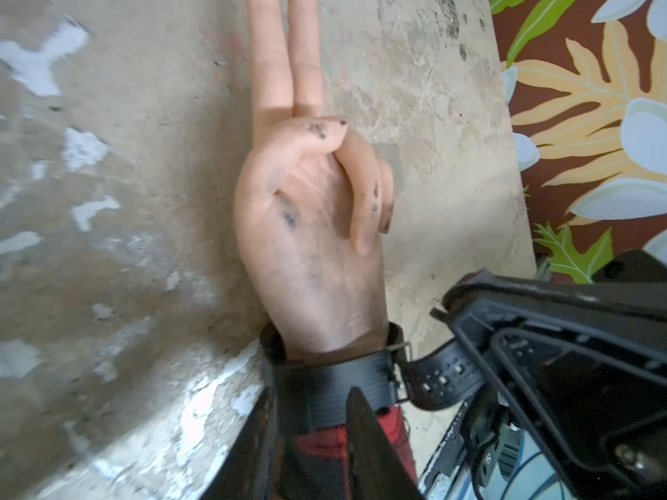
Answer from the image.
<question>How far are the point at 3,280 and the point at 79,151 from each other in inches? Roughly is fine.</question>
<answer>2 inches</answer>
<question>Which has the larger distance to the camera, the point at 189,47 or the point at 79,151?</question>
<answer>The point at 189,47</answer>
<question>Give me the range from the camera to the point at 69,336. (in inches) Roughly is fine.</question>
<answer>4 inches</answer>
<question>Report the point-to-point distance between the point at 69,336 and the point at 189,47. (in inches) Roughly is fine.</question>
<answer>5 inches</answer>
